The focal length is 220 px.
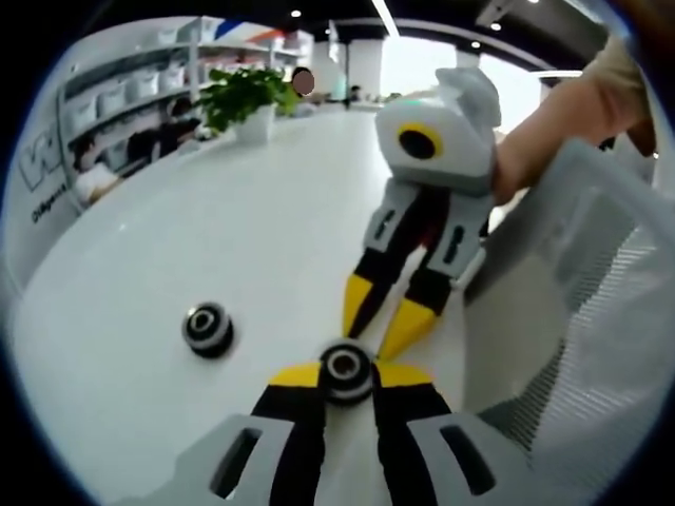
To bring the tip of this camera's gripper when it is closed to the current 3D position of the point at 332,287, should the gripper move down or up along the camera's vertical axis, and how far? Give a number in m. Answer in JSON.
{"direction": "up", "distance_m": 0.034}

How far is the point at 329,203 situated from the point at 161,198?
1.278 feet

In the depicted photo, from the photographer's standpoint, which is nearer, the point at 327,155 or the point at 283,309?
the point at 283,309

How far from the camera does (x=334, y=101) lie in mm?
1647

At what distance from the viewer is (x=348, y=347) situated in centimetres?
13.2

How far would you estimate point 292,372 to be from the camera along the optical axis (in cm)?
9.0

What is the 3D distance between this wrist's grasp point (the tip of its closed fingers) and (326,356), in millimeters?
19

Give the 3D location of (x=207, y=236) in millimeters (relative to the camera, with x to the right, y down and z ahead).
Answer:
(-177, -29, 250)

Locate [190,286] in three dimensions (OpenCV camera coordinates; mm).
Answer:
(-157, 27, 188)

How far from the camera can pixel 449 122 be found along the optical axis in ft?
0.302

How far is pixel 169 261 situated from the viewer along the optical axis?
0.699 ft

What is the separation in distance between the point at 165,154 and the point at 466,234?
222.4 cm

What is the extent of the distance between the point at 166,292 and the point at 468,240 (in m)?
0.274

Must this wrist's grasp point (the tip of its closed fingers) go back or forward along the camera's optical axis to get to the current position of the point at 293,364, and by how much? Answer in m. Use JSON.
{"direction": "forward", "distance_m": 0.025}

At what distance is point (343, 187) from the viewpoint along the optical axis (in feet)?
1.147

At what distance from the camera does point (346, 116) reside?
120.0 centimetres

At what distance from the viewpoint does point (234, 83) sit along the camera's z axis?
18.74 inches

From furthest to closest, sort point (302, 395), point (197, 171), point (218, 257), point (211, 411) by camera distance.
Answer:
point (197, 171)
point (218, 257)
point (211, 411)
point (302, 395)

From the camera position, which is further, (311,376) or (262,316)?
(262,316)

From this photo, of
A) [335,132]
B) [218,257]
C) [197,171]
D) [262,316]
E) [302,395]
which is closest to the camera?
[302,395]

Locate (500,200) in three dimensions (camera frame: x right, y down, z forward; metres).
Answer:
(0.133, -0.050, 0.154)

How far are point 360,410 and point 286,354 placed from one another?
6.5 centimetres

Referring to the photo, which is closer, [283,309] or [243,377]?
[243,377]

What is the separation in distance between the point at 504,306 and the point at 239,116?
0.772 m

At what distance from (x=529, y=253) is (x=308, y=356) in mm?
212

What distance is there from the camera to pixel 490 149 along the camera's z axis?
0.339 ft

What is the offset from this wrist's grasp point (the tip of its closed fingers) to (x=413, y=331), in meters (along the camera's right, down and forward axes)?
(0.038, -0.016, 0.008)
